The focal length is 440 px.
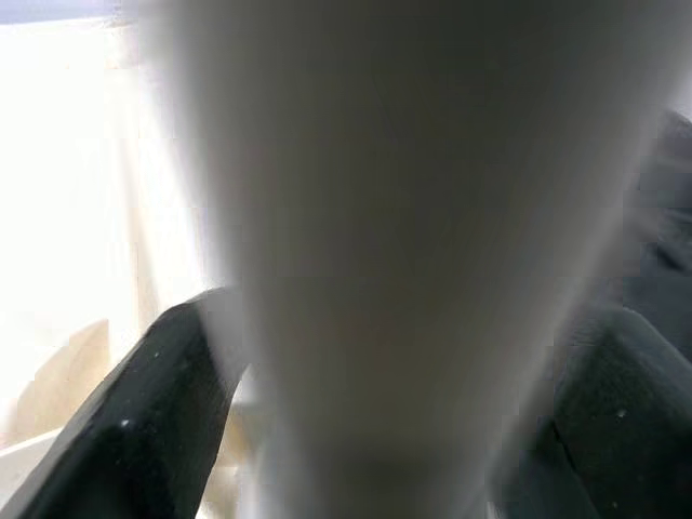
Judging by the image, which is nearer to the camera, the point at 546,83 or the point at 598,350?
the point at 546,83

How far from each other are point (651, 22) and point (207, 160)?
0.359 ft

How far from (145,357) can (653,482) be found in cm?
7.7

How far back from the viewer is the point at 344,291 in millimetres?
57

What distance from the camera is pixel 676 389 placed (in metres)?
0.059

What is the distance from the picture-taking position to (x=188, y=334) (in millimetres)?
69

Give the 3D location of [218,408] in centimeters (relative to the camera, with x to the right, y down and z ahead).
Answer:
(-2.2, 2.6, 7.4)

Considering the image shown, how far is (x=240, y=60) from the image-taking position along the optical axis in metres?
0.048

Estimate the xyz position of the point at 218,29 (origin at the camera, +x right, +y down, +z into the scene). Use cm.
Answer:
(-1.5, -2.6, 5.1)

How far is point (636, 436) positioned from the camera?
0.064 metres

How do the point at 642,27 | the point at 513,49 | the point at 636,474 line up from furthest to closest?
the point at 642,27 → the point at 636,474 → the point at 513,49

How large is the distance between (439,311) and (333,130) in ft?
0.087

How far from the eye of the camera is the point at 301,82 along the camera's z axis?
4.4 centimetres

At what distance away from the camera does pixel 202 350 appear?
0.226 ft

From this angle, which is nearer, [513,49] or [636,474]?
[513,49]

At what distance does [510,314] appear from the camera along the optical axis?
62 millimetres

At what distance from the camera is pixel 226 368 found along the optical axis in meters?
0.075

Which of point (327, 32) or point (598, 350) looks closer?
point (327, 32)

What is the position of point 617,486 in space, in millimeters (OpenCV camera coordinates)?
(42, 36, 68)

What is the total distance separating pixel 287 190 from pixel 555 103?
0.097 ft

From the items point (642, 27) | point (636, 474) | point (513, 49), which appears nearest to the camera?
point (513, 49)
